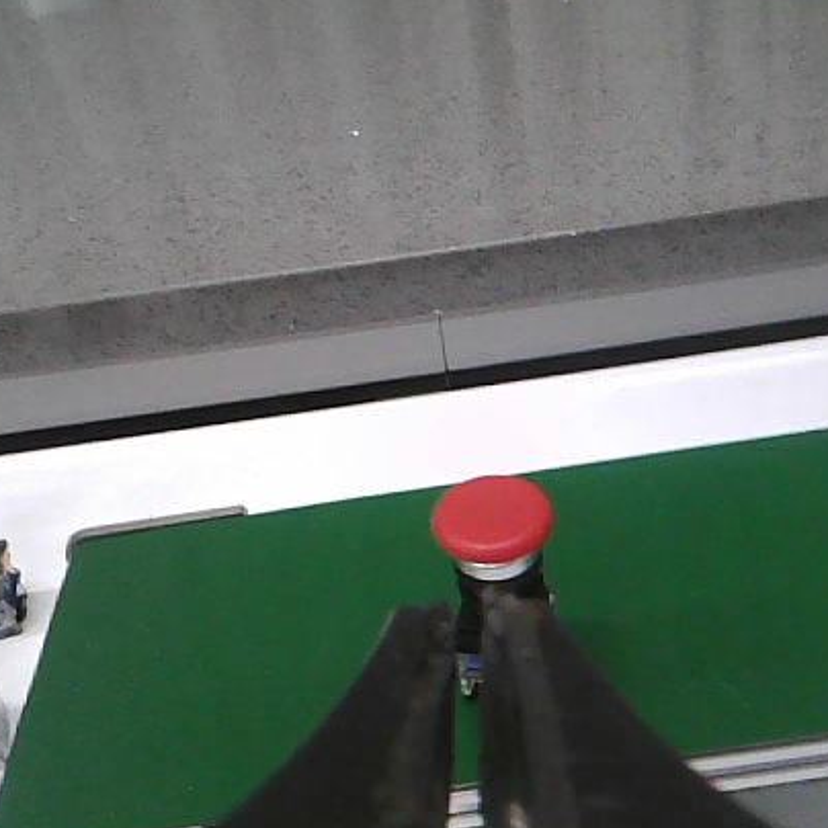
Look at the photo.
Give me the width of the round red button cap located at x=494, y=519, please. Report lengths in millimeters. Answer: About 39 mm across.
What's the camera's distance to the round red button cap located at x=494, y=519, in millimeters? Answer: I'd estimate 327 mm.
